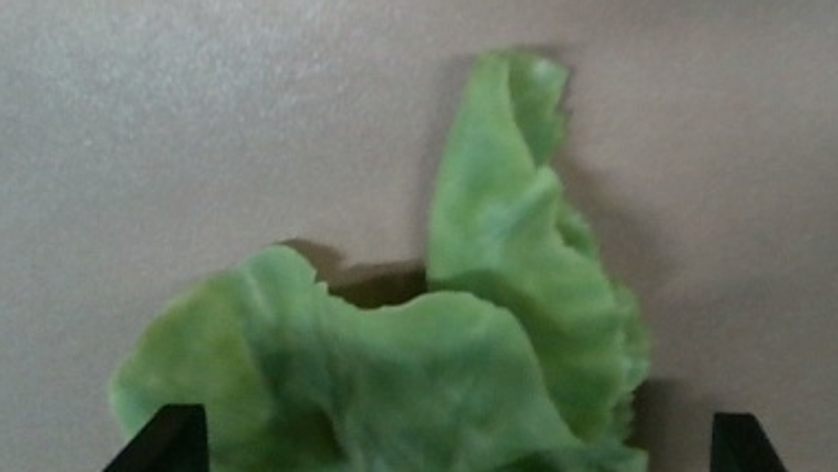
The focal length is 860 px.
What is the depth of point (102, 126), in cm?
15.6
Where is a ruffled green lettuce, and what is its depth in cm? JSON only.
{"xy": [466, 365], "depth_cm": 13.7}
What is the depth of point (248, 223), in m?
0.157
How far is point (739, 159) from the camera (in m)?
0.148
